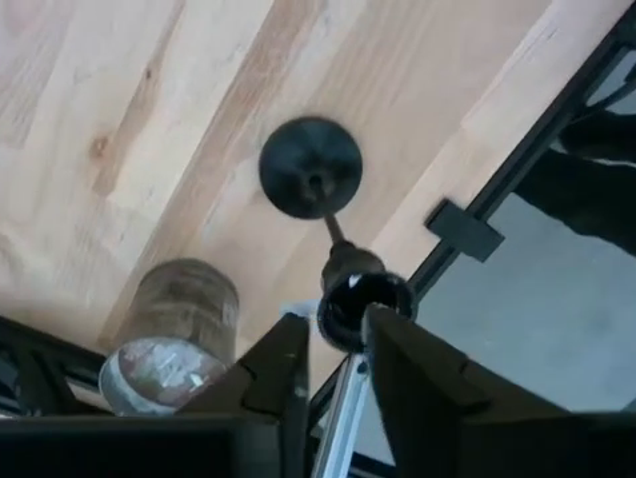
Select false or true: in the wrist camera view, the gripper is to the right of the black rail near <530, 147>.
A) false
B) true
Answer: A
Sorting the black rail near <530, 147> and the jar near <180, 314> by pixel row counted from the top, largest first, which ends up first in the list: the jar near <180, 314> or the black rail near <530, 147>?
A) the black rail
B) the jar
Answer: B
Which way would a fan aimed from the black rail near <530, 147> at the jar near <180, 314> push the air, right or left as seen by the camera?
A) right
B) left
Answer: B
